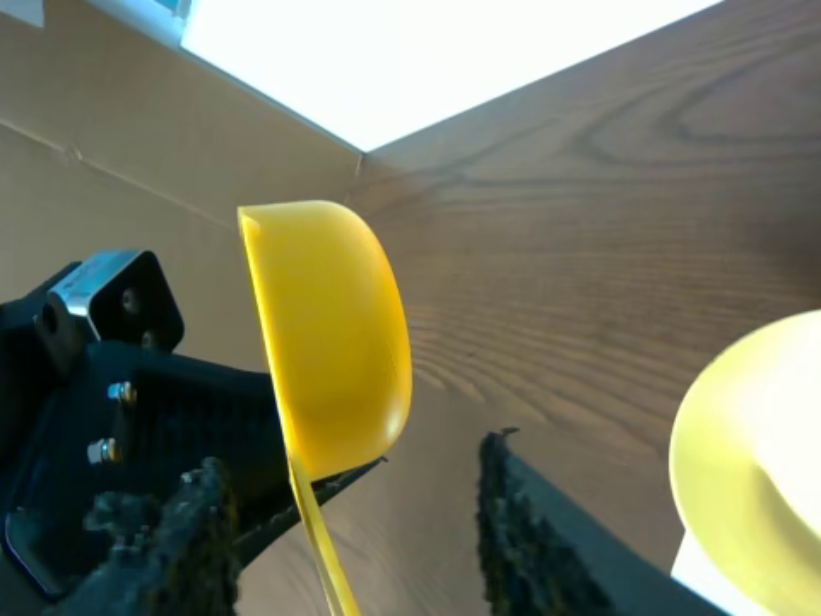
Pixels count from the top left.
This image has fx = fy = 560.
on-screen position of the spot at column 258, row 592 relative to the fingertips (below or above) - below
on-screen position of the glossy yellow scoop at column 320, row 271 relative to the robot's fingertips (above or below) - above
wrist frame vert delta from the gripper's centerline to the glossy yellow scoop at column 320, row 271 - 3cm up
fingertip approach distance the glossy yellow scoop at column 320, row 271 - 4cm
